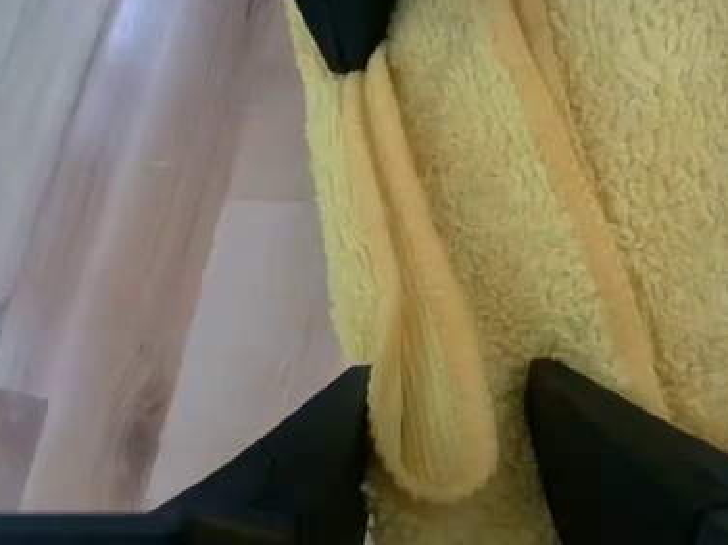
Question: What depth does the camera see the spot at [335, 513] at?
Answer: 7.0 centimetres

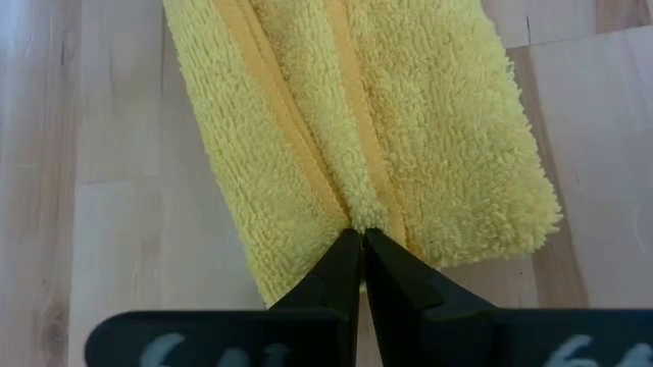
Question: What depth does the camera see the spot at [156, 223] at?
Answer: 12.8 centimetres

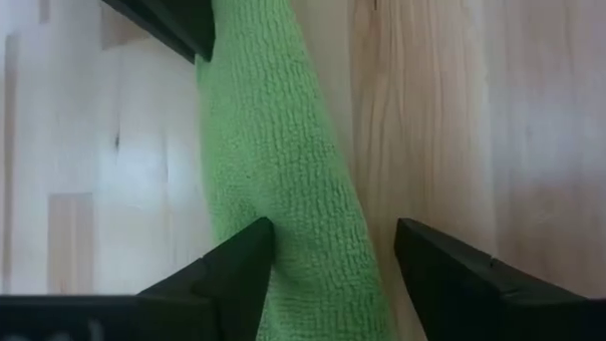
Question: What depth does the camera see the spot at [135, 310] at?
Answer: 3.6 centimetres

